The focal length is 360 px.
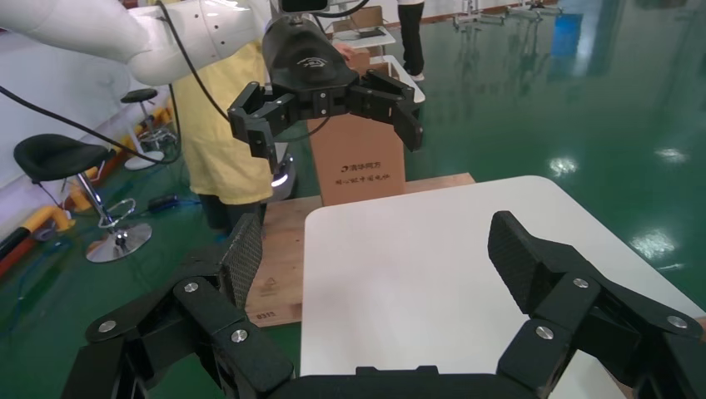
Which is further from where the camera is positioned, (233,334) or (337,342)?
(337,342)

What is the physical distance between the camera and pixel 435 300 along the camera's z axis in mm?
570

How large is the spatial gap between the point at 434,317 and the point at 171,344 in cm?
49.8

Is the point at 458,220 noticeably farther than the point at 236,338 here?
Yes

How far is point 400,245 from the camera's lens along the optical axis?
2.237ft

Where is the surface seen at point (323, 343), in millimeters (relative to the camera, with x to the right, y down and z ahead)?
(-45, 199, 514)

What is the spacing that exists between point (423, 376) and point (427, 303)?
52.3 cm

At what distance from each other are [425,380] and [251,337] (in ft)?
0.126

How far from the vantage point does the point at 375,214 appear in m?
0.770

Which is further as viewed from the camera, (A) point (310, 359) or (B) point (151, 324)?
(A) point (310, 359)

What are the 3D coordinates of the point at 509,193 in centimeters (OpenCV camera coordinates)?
(34.2, -2.3, 80.7)

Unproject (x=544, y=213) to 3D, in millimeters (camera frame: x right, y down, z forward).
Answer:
(384, 20, 733)

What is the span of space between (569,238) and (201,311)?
71.9 cm

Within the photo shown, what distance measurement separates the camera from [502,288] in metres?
0.581

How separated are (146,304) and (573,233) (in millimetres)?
740

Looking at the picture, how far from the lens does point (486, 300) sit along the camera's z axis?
56.5cm

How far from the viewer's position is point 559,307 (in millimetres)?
88

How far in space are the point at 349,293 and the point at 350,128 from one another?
0.873m

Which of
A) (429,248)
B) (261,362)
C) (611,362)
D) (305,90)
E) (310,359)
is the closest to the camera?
(261,362)

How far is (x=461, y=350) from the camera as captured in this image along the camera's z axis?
1.630ft

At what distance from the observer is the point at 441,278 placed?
1.988ft

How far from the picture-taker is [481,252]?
2.143 ft

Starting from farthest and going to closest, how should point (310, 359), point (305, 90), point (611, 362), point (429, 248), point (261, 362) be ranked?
point (429, 248) > point (310, 359) > point (305, 90) > point (611, 362) > point (261, 362)
